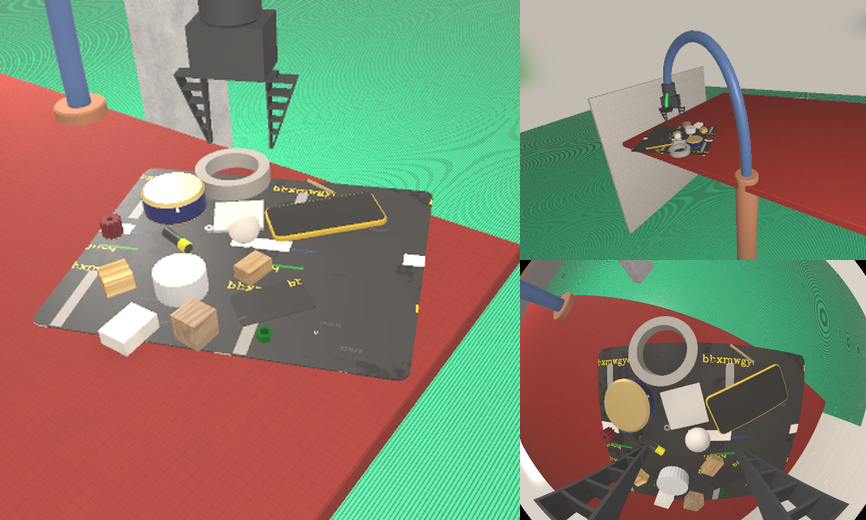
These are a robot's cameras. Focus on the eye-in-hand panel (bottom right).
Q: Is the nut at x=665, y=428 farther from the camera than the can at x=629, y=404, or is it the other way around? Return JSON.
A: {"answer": "nut"}
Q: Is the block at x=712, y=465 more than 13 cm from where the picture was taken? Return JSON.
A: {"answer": true}
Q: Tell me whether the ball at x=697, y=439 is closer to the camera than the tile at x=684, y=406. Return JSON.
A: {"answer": true}
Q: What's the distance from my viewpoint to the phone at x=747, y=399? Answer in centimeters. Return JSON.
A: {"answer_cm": 19.5}
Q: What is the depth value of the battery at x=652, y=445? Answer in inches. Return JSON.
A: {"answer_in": 8.0}
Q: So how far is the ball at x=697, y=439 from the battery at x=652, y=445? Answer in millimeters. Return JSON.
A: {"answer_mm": 87}
